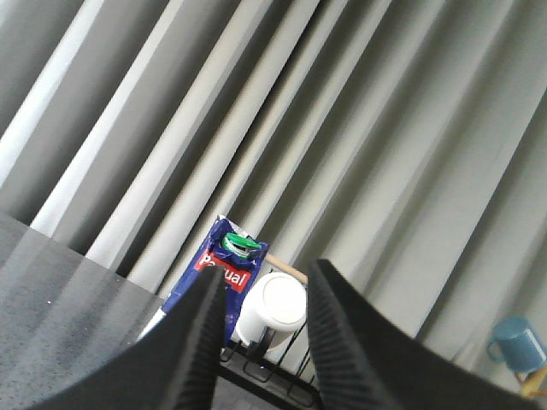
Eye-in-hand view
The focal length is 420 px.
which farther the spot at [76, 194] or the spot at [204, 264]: the spot at [76, 194]
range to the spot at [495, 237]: 91 cm
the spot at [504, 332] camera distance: 79 cm
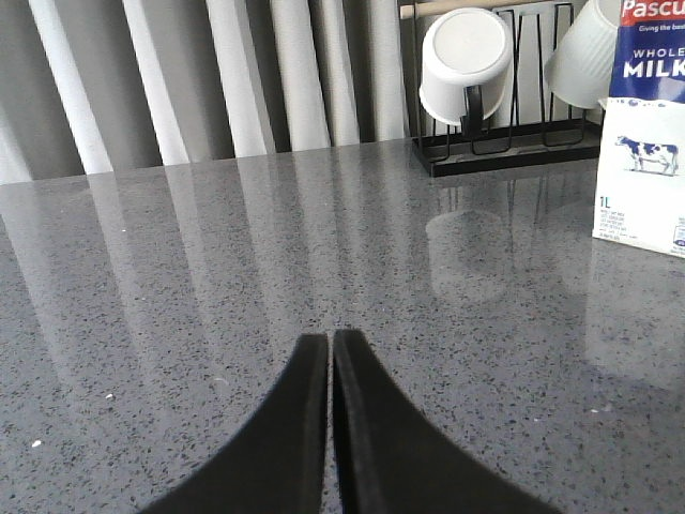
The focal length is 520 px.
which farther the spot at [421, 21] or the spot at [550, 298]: the spot at [421, 21]
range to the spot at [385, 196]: 55 cm
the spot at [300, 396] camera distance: 8 cm
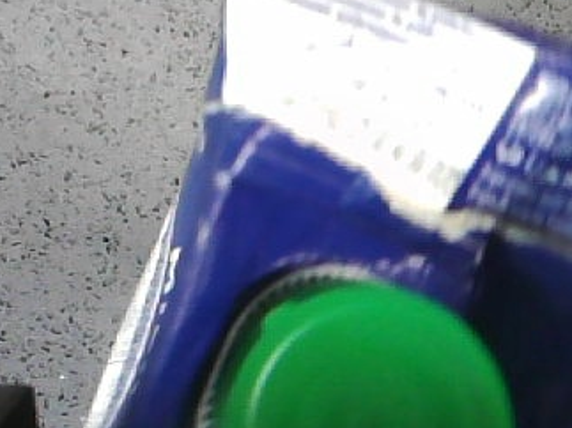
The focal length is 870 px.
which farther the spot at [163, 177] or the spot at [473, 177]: the spot at [163, 177]
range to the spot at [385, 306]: 9 cm
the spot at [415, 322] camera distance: 9 cm
